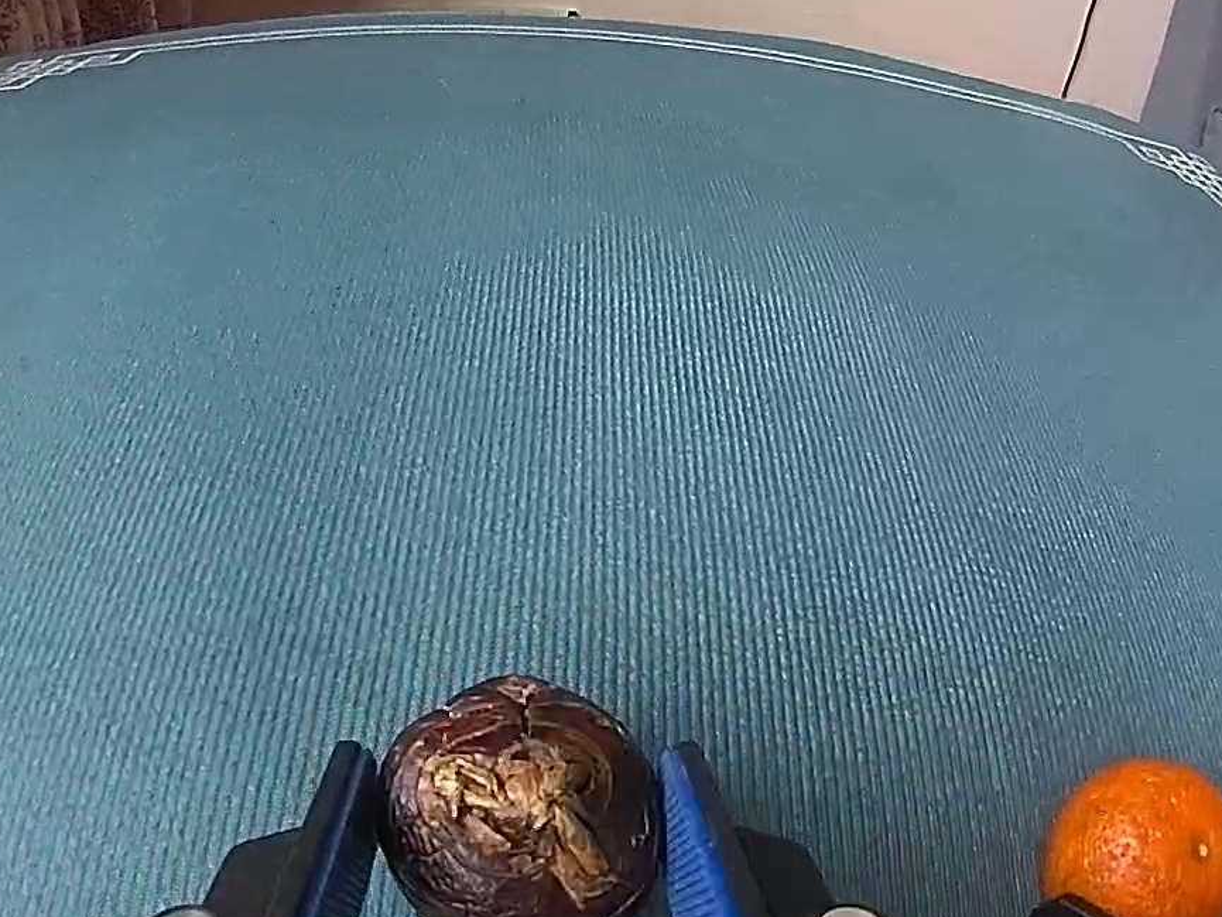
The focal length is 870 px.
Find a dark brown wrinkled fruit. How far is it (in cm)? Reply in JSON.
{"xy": [523, 838], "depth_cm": 10.1}
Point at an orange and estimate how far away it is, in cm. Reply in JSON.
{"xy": [1143, 838], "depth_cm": 10.7}
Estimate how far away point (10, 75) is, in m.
0.343
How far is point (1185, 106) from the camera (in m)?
1.061
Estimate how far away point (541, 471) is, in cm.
18.4
